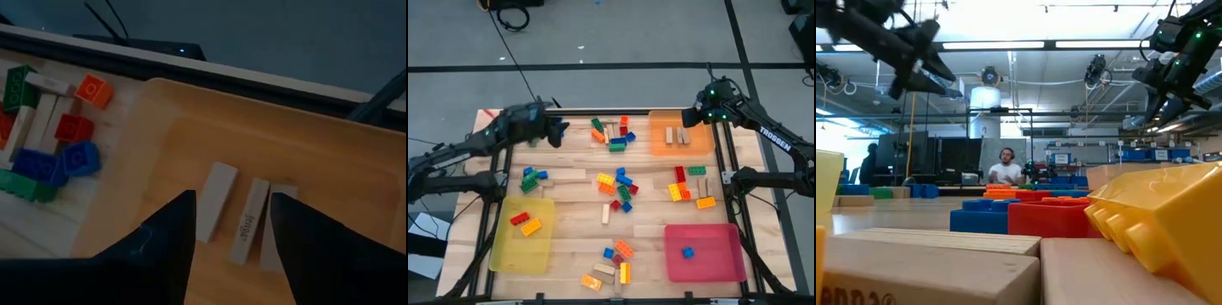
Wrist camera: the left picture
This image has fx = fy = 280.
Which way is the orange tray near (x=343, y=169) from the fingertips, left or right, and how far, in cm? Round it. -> 11 cm right, more or less.
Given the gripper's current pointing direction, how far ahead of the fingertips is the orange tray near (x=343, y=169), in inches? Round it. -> Approx. 5 in.
